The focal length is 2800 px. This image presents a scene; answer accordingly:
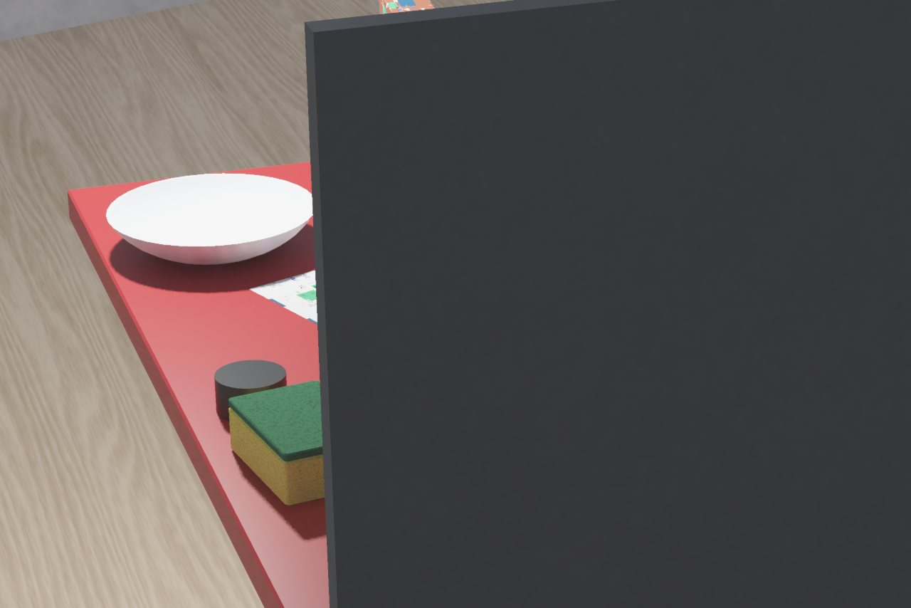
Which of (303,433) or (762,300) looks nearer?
(762,300)

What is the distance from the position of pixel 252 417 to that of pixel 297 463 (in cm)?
7.0

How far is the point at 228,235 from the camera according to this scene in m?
2.44

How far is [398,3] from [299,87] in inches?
105.71

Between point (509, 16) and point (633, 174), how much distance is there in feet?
0.40

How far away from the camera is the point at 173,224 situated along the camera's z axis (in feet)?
8.07

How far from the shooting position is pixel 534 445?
62.82 inches

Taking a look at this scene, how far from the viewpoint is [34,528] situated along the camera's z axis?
3.50 m

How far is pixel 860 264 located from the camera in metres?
1.61

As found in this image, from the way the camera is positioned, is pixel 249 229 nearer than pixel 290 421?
No

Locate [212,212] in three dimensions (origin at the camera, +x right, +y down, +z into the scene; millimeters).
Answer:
(-215, -81, 2478)

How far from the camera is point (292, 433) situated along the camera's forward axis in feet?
6.46

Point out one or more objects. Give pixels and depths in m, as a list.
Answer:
- bowl [211,216]: 2.475 m

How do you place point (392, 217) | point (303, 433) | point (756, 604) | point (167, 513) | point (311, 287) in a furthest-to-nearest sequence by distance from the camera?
1. point (167, 513)
2. point (311, 287)
3. point (303, 433)
4. point (756, 604)
5. point (392, 217)

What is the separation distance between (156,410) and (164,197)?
138.5 cm

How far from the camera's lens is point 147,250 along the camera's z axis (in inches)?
92.92

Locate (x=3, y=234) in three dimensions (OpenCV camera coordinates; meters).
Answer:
(-0.722, -0.111, 4.477)

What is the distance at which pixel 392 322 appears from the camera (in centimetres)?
154.2
